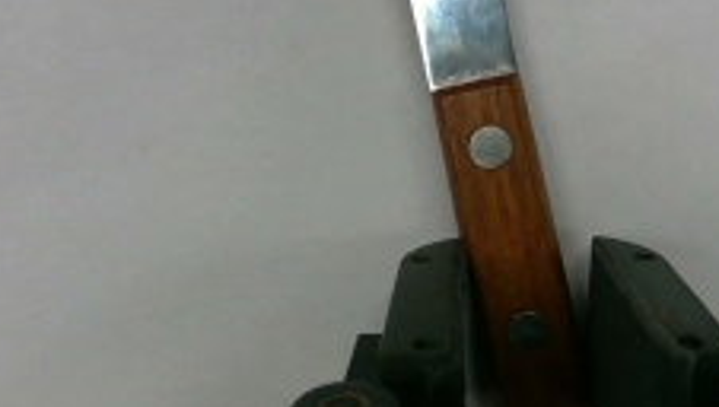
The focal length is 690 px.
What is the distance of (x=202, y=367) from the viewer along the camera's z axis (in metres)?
0.116

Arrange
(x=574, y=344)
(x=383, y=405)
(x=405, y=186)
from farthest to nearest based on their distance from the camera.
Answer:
(x=405, y=186)
(x=574, y=344)
(x=383, y=405)

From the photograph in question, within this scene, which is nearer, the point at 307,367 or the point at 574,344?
the point at 574,344

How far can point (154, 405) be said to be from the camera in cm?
11.8

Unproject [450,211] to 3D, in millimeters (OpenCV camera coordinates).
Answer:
(15, 1, 109)

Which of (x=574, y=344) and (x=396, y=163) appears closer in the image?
(x=574, y=344)

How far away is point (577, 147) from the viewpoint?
10.5 centimetres

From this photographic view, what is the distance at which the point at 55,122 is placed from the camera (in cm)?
11.9

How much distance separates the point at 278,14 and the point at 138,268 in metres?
0.046

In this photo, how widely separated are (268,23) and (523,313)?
2.37 inches

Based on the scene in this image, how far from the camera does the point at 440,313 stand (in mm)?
77

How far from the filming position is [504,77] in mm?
91

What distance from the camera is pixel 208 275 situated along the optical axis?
0.116 meters

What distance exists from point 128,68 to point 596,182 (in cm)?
7.6

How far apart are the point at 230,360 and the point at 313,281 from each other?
19 mm

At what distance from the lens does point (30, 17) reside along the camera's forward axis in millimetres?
120

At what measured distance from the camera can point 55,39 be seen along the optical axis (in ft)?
0.390

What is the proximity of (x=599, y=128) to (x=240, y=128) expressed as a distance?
0.056 metres

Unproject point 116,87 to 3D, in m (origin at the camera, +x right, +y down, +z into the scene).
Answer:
(-0.038, -0.018, 0.117)

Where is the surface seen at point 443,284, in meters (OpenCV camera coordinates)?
(0.010, 0.010, 0.083)

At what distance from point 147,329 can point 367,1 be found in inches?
2.49

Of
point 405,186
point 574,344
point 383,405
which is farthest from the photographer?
point 405,186

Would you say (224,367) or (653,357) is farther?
(224,367)
